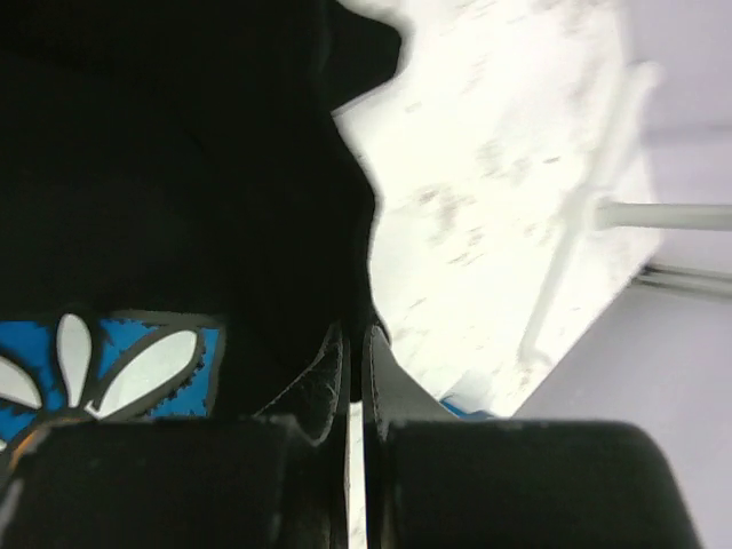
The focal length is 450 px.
> Does the spot at pixel (360,47) appear closer to the camera than the spot at pixel (52,514) in this picture? (Y/N)
N
> Check which of the spot at pixel (124,212) and the spot at pixel (120,474) is farther from the camera.
The spot at pixel (124,212)
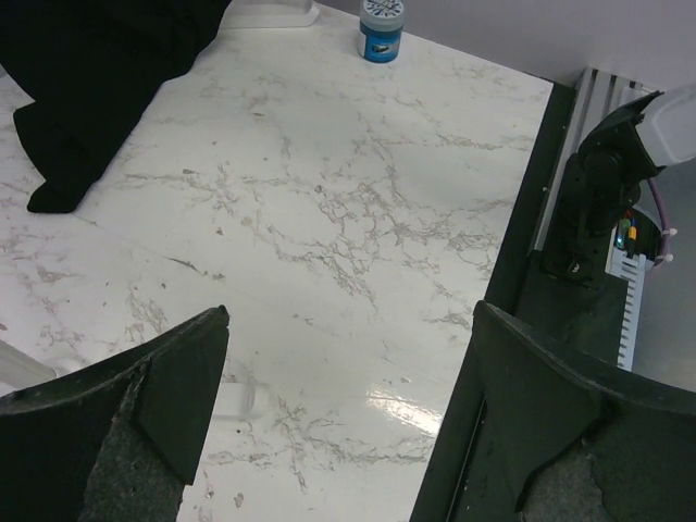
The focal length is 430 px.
> Does the spot at pixel (26,41) appear closer to the camera than the spot at pixel (665,406) in this picture? (Y/N)
N
> Check which of the spot at pixel (612,357) and the spot at pixel (247,89) is farther from the camera.
The spot at pixel (247,89)
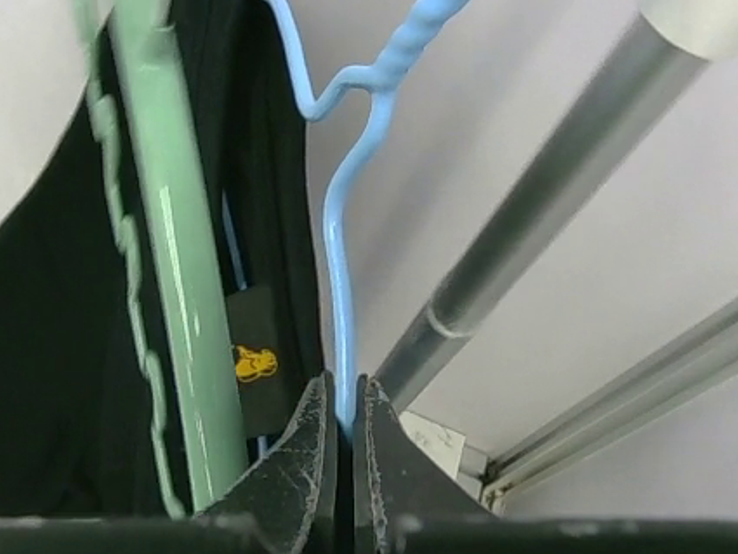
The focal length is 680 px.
> Does the spot at pixel (502,101) appear closer to the camera than the spot at pixel (681,400) in this picture? (Y/N)
Y
> Check which of the spot at pixel (643,495) and the spot at pixel (28,169) is farther from the camera.
The spot at pixel (28,169)
